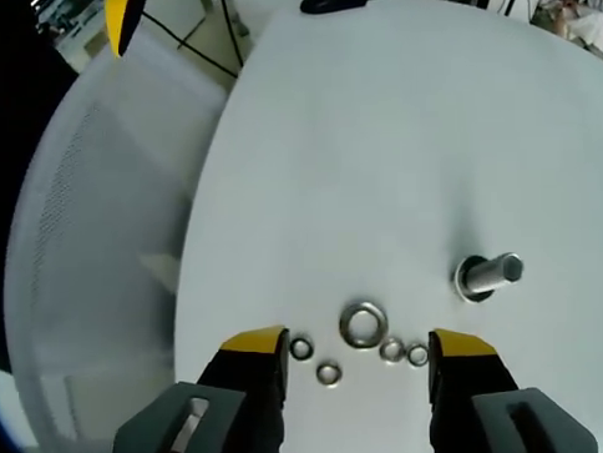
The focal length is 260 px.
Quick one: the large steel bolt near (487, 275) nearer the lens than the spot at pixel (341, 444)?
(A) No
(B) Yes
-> B
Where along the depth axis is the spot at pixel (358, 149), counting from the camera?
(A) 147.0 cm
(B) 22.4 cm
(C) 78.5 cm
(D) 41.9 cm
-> B
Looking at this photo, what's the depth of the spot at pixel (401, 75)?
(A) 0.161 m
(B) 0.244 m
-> B
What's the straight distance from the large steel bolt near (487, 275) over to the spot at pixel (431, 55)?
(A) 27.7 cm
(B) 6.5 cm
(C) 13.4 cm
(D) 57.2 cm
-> A
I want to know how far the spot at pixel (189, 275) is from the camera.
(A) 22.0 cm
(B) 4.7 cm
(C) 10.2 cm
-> A
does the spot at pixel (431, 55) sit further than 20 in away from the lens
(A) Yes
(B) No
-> B
